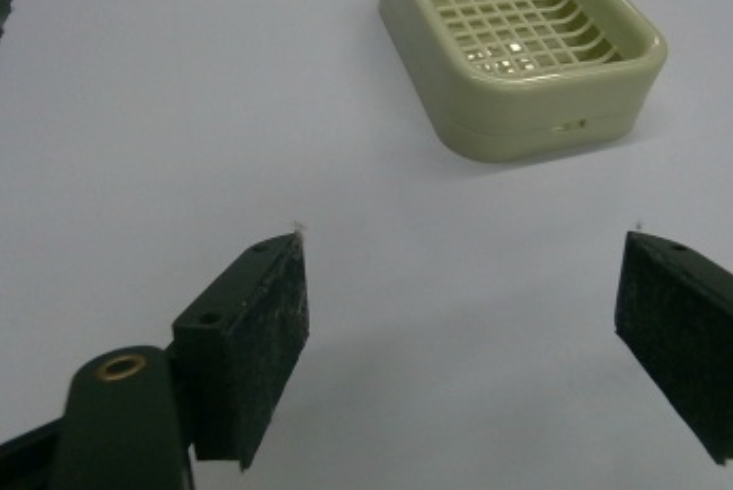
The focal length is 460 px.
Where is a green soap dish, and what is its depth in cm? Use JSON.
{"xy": [534, 56], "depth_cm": 18.5}
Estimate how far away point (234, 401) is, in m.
0.066
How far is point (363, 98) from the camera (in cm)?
18.8
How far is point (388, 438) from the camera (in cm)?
11.7
